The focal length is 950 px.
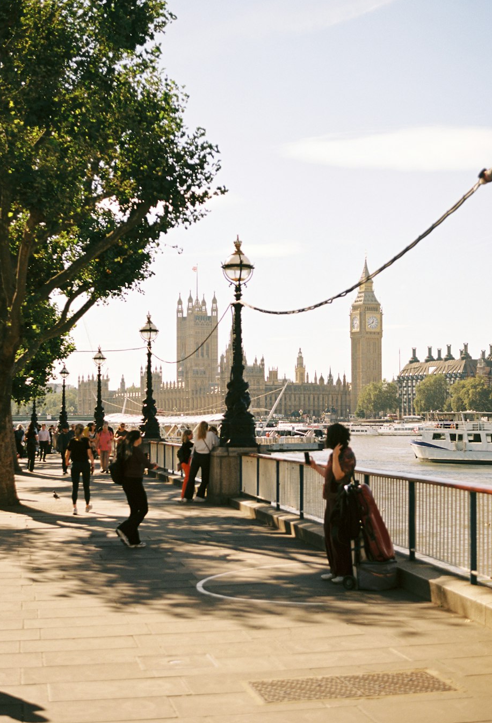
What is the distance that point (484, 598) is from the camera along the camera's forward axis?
680cm

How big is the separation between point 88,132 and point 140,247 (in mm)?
3936

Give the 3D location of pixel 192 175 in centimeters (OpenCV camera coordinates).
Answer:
(-100, -346, 1764)

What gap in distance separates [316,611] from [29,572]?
135 inches

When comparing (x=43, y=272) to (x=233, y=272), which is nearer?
(x=233, y=272)

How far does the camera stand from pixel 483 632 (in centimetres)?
643

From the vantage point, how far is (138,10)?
16550mm

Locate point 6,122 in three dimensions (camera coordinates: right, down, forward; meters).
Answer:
(-3.85, -3.84, 15.26)

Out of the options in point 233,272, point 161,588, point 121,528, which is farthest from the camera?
point 233,272

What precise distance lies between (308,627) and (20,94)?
11.8 meters

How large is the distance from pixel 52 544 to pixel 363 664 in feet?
22.0

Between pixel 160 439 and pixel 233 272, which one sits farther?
pixel 160 439

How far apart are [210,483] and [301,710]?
12.2 m

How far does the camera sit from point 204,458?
16792mm

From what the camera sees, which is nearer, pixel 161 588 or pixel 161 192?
pixel 161 588

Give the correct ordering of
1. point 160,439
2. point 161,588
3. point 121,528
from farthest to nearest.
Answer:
point 160,439 → point 121,528 → point 161,588

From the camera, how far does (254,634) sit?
6.54 meters

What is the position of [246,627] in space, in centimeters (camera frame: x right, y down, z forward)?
(0, 190, 677)

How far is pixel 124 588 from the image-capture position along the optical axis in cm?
845

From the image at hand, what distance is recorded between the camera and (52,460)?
41.4 meters

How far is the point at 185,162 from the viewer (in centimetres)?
1754

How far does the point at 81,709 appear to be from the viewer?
4.82 metres

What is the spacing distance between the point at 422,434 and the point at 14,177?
59.4 m
